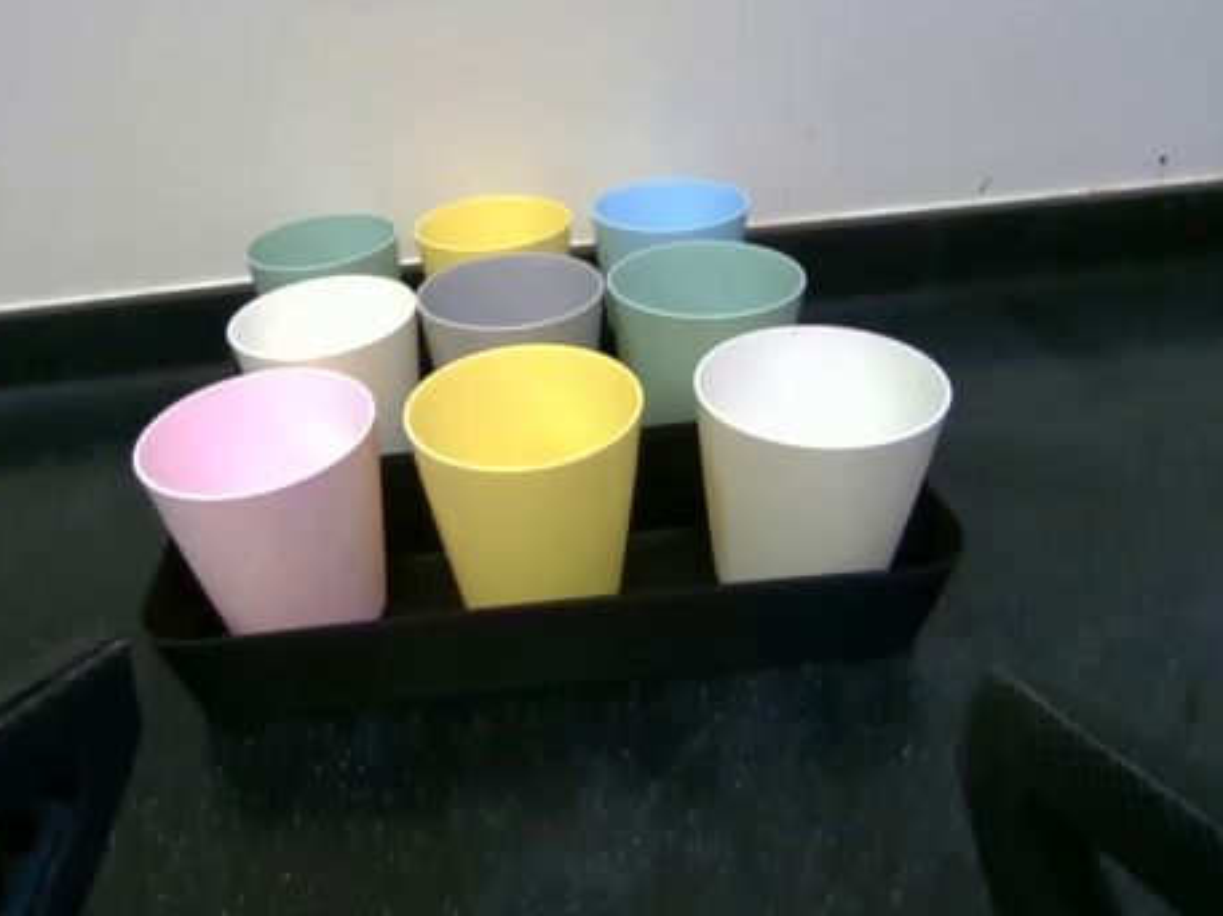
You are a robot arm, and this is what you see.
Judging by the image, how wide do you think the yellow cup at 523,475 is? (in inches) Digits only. 2.5
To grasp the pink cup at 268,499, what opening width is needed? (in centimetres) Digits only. 6.8
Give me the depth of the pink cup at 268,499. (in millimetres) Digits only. 247
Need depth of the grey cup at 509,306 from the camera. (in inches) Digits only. 14.9
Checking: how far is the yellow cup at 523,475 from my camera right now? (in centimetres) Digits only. 24.1
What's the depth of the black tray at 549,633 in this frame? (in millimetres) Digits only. 267
